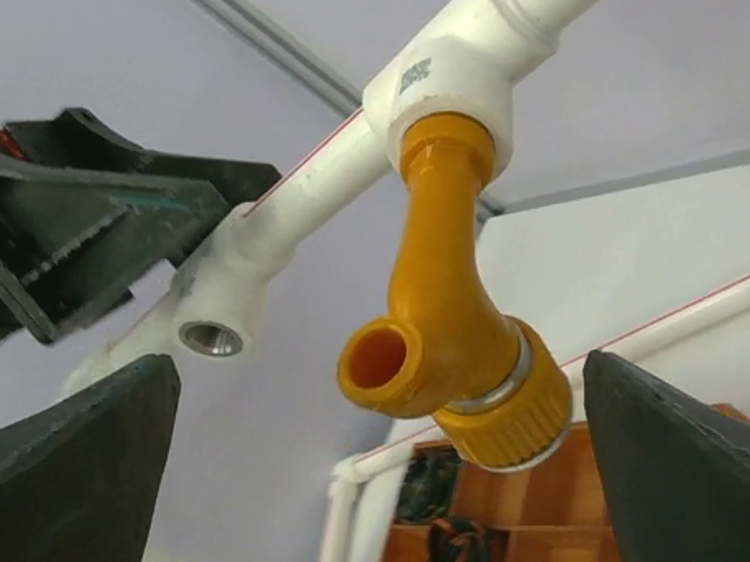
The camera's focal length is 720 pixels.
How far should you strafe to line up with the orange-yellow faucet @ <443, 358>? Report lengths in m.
0.015 m to the right
